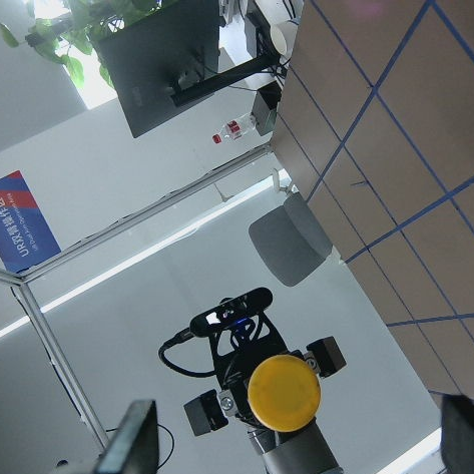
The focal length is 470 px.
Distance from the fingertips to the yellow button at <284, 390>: 3.7 inches.
